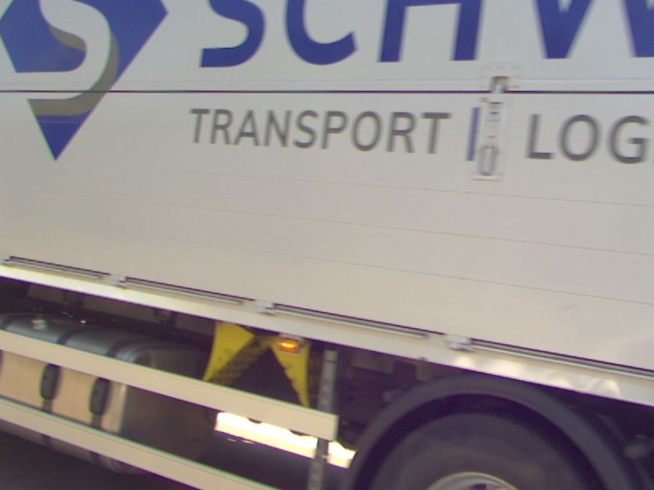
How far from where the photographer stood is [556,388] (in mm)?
2676

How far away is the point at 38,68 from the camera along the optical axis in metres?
4.67

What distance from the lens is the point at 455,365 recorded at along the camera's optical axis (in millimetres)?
2940

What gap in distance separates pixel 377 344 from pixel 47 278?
2.12 m

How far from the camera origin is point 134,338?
4.81 m

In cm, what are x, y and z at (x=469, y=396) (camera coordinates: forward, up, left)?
(293, -52, -52)

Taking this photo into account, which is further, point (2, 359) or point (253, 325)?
point (2, 359)

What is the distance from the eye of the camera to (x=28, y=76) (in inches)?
189

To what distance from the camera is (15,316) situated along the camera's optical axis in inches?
186

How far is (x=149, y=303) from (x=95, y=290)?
382mm

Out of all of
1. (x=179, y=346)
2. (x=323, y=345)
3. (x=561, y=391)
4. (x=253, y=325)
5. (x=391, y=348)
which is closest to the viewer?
(x=561, y=391)

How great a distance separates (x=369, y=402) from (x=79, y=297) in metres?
1.60

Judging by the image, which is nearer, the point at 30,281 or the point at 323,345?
the point at 323,345

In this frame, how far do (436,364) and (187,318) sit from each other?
1290mm

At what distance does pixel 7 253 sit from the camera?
4.73 meters

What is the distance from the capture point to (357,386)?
365 centimetres

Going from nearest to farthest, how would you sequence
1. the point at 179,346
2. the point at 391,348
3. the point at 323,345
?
the point at 391,348
the point at 323,345
the point at 179,346

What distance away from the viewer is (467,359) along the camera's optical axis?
9.65 feet

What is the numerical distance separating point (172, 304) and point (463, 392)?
1.57 m

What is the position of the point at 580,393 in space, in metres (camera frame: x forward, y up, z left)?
(2.62, -0.47, -0.83)

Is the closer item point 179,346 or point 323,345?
point 323,345

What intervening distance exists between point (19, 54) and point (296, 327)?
2.54m

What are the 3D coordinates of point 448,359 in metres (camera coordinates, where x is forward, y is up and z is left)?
(2.97, -0.40, -0.45)
